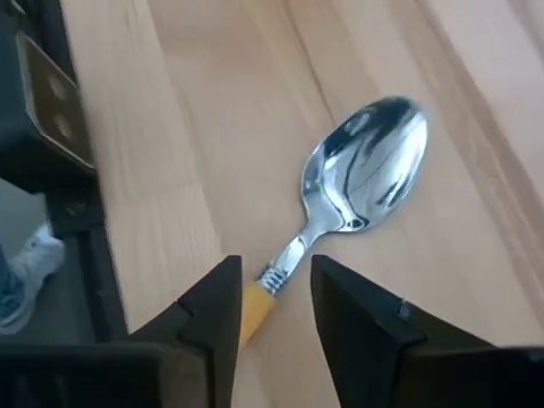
Find the distance between point column 467, row 329 and the wooden counter @ column 510, row 149. No need to be exact. Reply in plain English.
approx 8 cm

Compute the depth of the wooden counter @ column 510, row 149 in camera coordinates. No need to be exact. Reply in plain English.
Its depth is about 17 cm.

Measure the straight-line distance from point column 188, row 61 to point column 206, row 167. No need to be exact. Reply in plain English.
Straight line: 6 cm.

Please tell me the depth of point column 271, row 243 as seen from the camera. No need to be exact. Reply in plain English.
Around 15 cm.

Checking: how far is point column 456, row 184 from my camera right now? No need to be exact. Reply in plain English.
I'd say 17 cm.

Which of the two, point column 206, row 167 or point column 251, row 320, is further from the camera? Reply in plain English.
Point column 206, row 167 is farther.

